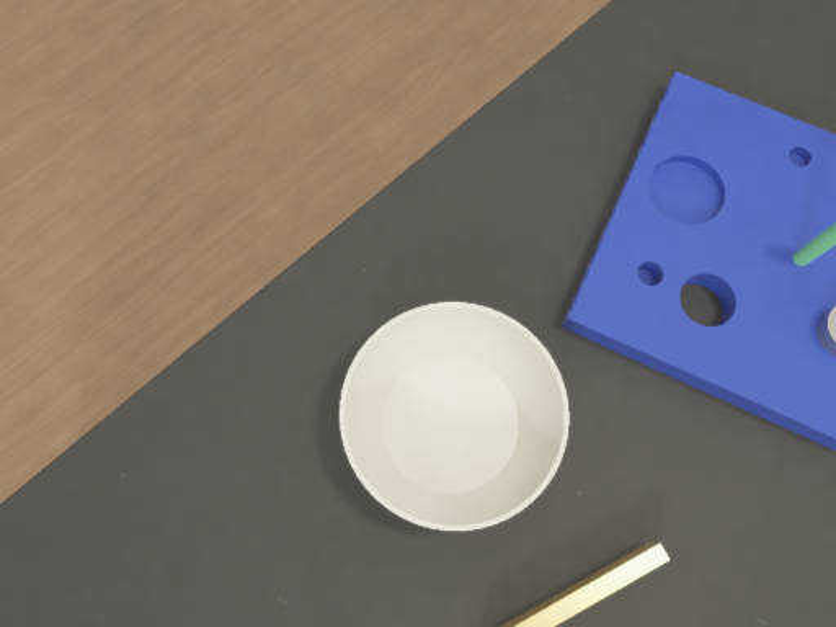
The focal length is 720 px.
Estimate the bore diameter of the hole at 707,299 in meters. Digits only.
0.029
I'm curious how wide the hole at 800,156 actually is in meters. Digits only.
0.012
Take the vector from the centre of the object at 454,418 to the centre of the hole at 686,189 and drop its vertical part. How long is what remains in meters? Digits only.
0.181
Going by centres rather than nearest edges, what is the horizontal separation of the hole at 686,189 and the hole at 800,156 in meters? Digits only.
0.068
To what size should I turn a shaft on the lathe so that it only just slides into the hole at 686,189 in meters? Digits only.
0.042
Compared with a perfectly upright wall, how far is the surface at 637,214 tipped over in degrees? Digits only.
90
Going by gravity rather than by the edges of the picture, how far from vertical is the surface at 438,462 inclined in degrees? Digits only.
90
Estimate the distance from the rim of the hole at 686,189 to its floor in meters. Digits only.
0.007
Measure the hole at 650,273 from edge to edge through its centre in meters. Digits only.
0.014
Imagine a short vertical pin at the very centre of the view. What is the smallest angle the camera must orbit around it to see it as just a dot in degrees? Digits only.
17
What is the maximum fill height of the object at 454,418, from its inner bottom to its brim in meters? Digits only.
0.037
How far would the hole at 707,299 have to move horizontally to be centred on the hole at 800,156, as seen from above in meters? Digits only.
0.104
